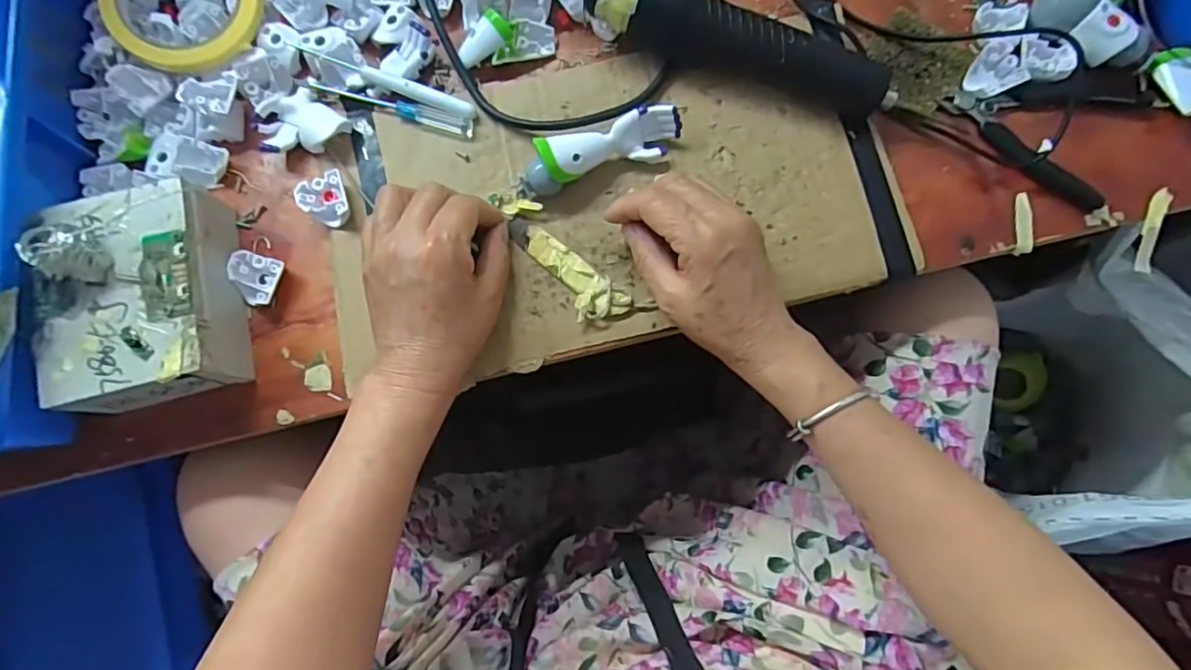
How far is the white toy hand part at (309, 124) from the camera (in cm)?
39.2
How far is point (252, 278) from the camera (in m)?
0.366
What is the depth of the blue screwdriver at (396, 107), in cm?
39.2
